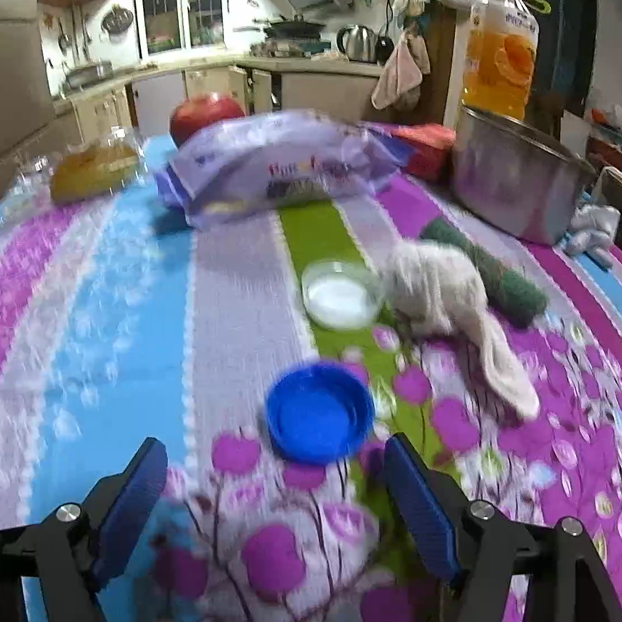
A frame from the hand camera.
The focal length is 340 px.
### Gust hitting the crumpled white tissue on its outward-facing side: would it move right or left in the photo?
left

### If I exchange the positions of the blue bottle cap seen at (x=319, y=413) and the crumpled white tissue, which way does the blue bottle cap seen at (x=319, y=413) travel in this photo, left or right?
right

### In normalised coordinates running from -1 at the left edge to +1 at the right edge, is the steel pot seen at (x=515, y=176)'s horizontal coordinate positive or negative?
positive

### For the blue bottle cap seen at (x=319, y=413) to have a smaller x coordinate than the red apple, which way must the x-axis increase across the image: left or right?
left

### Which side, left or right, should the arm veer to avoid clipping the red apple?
right

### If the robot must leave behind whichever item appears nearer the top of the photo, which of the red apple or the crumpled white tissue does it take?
the crumpled white tissue

